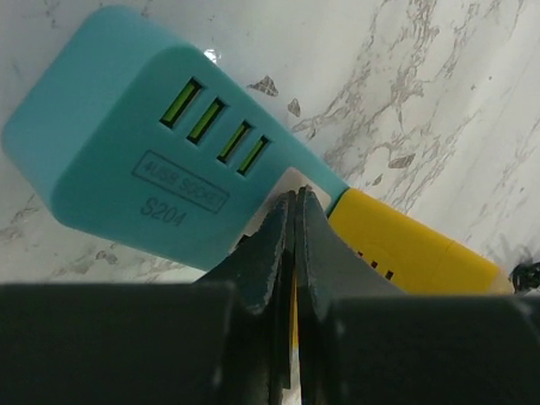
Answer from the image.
**Question:** Suppose each object is pasted where the other one was. Is the yellow plug now to the left or right of the teal USB socket block @ [137, 155]?
**Answer:** left

**Question:** From the camera's view, does putting your hand on the right side of the teal USB socket block @ [137, 155] and pushing move the teal USB socket block @ [137, 155] toward the yellow plug?
**Answer:** no

**Question:** Were both items moved onto the same ray from the camera without changing their distances, which would be the occluded one, the teal USB socket block @ [137, 155] or the yellow plug?
**Answer:** the yellow plug

**Question:** Picture a shutter sliding up over the image from the bottom. Which gets covered first: the yellow plug or the teal USB socket block @ [137, 155]?
**Answer:** the yellow plug

